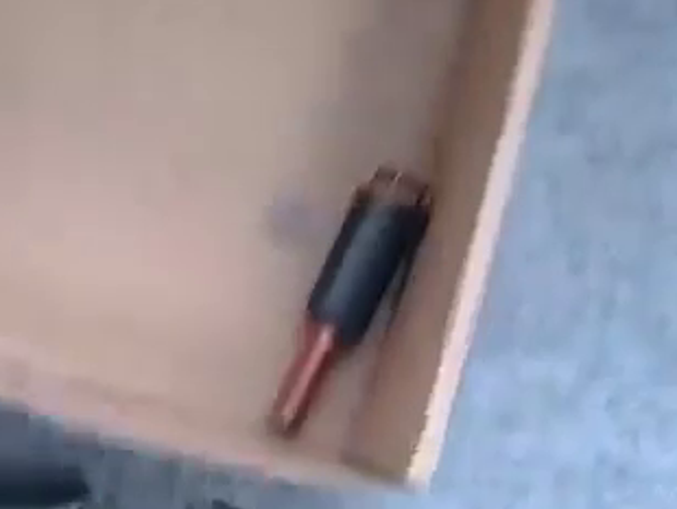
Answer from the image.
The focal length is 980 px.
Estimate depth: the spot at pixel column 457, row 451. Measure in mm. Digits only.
279

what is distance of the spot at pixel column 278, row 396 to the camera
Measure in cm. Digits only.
27.2

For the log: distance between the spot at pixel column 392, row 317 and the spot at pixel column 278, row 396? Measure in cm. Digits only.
3.9

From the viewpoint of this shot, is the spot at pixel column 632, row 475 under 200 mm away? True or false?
False.

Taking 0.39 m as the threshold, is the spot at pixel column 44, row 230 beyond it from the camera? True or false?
False.

